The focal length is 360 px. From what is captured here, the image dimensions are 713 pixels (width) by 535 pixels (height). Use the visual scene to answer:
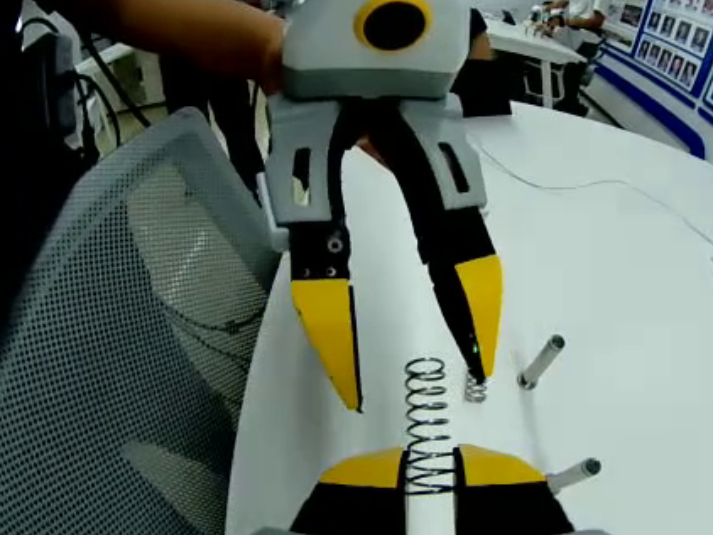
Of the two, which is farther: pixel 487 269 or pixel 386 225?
pixel 386 225

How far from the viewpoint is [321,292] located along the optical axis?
0.130 m

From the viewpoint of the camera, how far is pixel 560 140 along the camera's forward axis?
1.811ft

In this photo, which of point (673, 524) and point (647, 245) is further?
point (647, 245)

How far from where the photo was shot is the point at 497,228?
36.7 centimetres

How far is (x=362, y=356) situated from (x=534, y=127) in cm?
57.2

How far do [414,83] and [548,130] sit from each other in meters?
0.588

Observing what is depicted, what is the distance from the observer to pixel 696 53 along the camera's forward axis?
1.413 m

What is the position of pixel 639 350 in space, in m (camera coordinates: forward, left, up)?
(0.248, -0.258, -0.077)

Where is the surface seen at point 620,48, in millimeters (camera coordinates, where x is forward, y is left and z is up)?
(2477, -2621, 2449)

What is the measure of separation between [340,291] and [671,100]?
3422mm

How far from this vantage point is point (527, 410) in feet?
0.732

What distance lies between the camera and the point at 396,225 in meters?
0.370

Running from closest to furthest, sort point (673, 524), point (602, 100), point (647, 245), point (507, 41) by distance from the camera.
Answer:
point (673, 524) < point (647, 245) < point (507, 41) < point (602, 100)

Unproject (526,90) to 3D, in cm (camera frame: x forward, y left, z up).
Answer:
(202.2, -109.2, 124.2)

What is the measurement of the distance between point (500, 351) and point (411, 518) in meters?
0.148

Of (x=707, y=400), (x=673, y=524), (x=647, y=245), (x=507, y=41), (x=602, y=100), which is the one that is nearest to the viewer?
(x=673, y=524)

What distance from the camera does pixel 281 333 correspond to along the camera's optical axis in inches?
11.01

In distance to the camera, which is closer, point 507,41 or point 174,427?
point 174,427

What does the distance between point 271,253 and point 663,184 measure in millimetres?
684

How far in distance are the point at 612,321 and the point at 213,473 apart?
15.20 inches

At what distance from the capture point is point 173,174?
25.5 centimetres

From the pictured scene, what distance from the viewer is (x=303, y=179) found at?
13.9 cm
